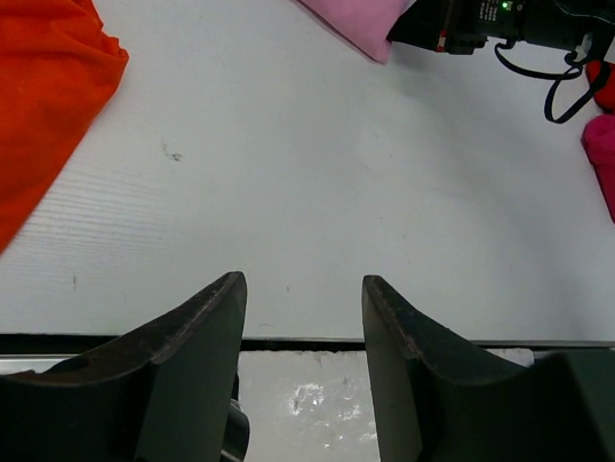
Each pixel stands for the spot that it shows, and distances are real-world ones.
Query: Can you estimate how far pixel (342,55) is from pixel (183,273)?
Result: 281 mm
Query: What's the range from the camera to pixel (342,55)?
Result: 465 mm
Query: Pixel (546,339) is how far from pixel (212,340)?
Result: 598 mm
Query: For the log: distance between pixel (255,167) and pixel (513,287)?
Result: 376 mm
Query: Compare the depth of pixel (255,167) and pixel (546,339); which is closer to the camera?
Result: Pixel (255,167)
